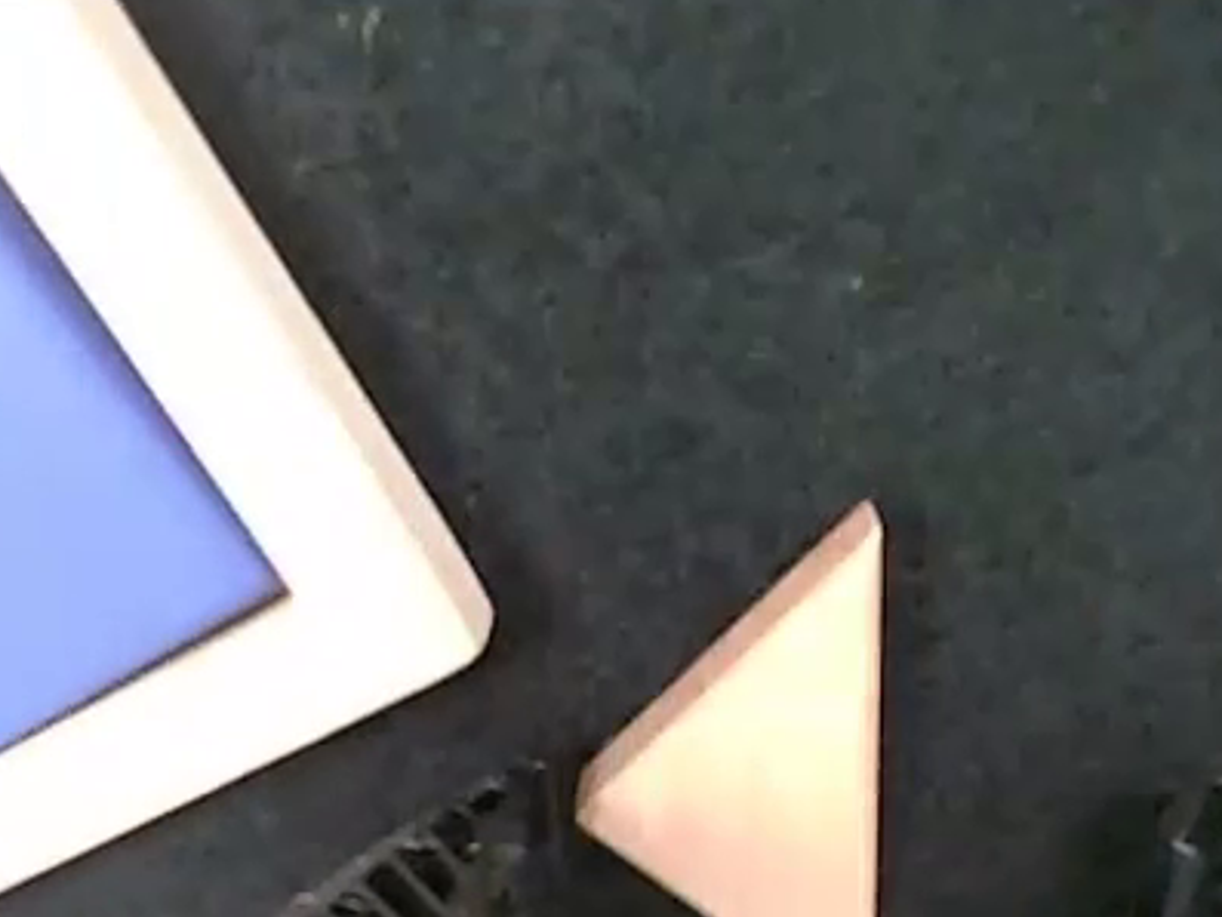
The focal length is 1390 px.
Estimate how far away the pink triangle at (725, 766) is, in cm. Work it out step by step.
Real size ≈ 2.6 cm
Opposite edges: (589, 764), (882, 769)
Size in the image = √((882 - 589)² + (769 - 764)²) = 293 px
Depth = focal length × real size / size in the image = 1390 × 2.6 / 293 = 12.3 cm
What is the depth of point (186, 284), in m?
0.107
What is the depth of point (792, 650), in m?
0.119
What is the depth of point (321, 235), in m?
0.108
